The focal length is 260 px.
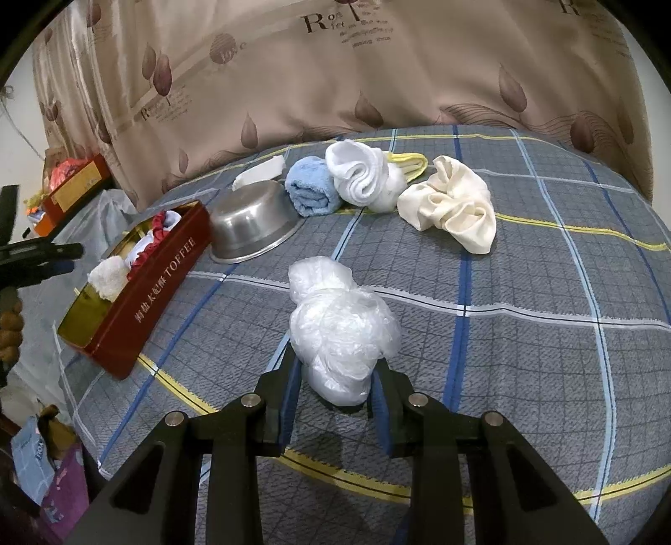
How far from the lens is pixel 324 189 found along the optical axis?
246 mm

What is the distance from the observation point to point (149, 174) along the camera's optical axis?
0.63 meters

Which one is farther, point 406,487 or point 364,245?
point 364,245

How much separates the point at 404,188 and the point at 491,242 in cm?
9.8

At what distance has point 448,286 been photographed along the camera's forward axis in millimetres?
159

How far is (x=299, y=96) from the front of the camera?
15.86 inches

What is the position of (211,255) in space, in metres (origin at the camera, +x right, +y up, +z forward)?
(-0.141, 0.036, 0.274)

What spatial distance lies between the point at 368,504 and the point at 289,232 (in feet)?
0.78

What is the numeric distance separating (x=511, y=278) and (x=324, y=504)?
0.577 feet

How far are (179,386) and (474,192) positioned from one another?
0.27m

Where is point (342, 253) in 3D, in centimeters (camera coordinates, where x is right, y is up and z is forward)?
(0.7, 2.6, 21.1)

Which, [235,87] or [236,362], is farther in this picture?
[235,87]

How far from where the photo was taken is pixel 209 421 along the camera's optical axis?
6.5cm

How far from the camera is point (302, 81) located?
378 mm

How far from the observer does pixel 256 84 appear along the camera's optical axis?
0.40 meters

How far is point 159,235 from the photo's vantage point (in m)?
0.29

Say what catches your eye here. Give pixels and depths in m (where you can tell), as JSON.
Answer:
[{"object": "white cloth", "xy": [362, 174], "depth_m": 0.201}, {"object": "white block", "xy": [260, 169], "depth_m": 0.313}, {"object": "beige patterned curtain", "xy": [335, 63]}, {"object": "cream cloth", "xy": [453, 207], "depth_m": 0.165}, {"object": "steel bowl", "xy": [251, 224], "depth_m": 0.241}, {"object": "blue rolled towel", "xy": [310, 186], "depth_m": 0.246}]

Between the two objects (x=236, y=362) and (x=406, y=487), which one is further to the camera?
(x=236, y=362)
